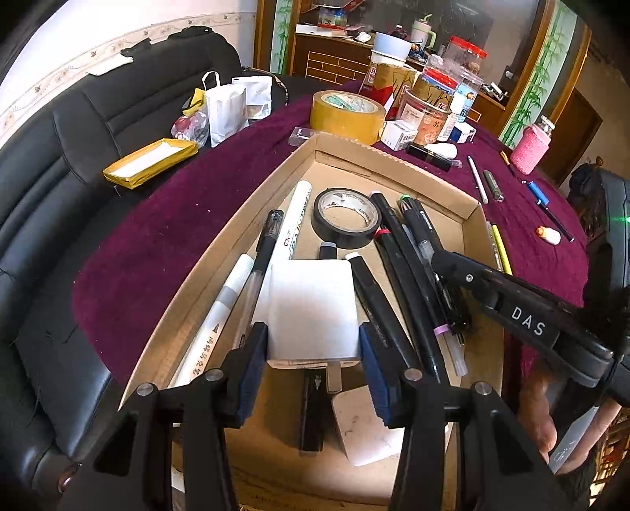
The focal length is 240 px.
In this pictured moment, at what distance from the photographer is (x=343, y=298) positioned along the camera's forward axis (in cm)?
12.3

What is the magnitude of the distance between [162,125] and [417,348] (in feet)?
3.663

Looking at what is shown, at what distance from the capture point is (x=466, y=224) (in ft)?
0.796

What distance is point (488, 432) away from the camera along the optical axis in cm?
4.3

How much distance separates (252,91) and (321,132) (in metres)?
0.873

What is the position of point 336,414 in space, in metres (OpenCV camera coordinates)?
(0.012, 0.077, 0.106)

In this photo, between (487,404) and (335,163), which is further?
(335,163)

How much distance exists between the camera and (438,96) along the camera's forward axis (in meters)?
0.262

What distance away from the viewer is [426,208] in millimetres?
253

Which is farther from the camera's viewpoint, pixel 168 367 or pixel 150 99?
pixel 150 99

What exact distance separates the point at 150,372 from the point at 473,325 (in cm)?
23.7

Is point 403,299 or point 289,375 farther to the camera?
point 403,299

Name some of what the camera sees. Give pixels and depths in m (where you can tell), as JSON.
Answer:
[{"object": "white plug charger", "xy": [311, 307], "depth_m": 0.121}, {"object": "cardboard box", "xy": [394, 165], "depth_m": 0.239}, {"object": "black sofa", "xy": [59, 157]}, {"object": "black tape roll", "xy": [347, 218], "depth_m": 0.220}, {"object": "white paint marker", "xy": [293, 220], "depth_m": 0.191}]

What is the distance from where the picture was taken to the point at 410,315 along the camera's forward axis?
163 mm

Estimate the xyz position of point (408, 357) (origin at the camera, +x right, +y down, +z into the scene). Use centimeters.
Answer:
(6.2, 6.1, 14.1)

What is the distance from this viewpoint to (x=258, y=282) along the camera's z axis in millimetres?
163

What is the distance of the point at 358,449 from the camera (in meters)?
0.096

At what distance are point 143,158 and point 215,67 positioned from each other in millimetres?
639
